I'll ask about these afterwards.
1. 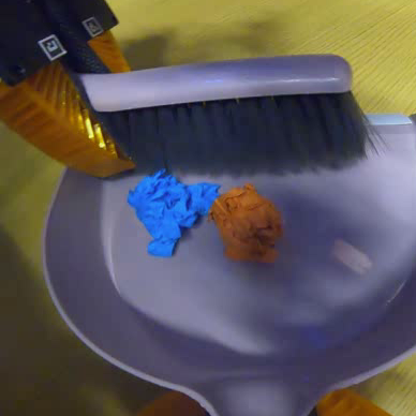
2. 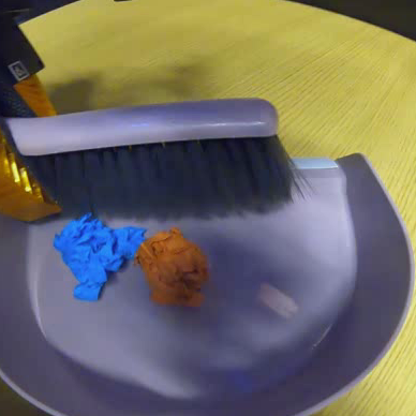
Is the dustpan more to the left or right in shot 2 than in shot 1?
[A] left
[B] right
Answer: A
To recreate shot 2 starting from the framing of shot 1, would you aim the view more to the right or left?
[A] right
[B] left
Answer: A
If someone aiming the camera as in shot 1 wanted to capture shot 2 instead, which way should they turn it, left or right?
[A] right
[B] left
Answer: A
